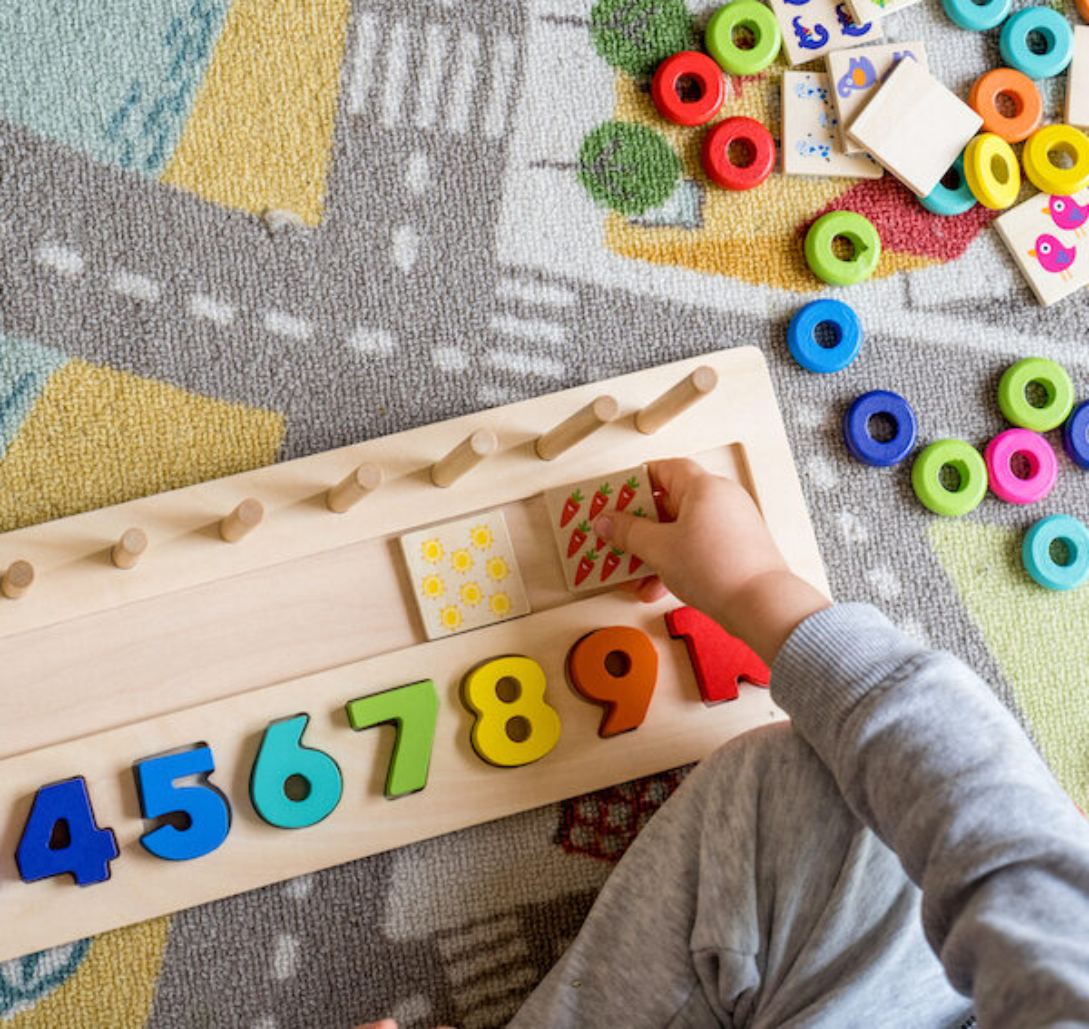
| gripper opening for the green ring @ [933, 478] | 2.9cm |
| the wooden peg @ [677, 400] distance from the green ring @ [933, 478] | 12.6cm |
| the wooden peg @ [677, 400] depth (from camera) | 61.2cm |
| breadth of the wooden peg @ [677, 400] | 0.9cm |
